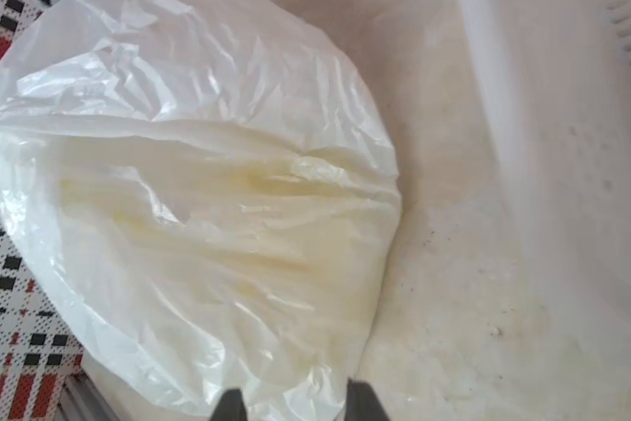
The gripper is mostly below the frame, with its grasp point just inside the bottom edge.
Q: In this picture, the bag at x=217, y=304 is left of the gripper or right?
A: Relative to the gripper, the bag at x=217, y=304 is on the left.
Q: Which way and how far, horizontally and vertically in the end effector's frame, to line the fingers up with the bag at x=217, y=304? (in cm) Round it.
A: To center the bag at x=217, y=304 on the tool axis, the gripper moves 4 centimetres left and 7 centimetres down.
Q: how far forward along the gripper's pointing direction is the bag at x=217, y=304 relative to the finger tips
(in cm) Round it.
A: Ignoring sideways offset, the bag at x=217, y=304 is ahead of the fingertips along the tool axis by 11 centimetres.
